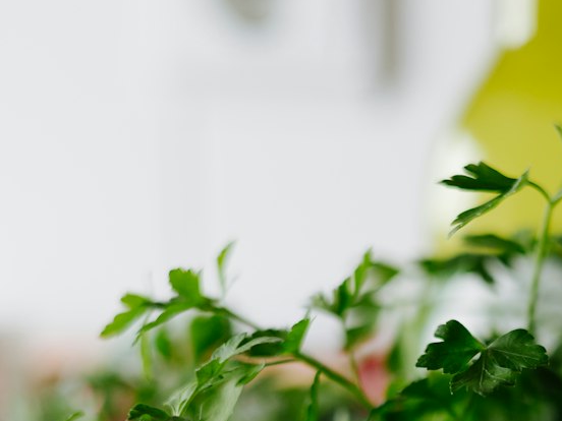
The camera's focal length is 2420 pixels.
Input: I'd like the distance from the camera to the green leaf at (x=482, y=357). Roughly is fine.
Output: 52cm.
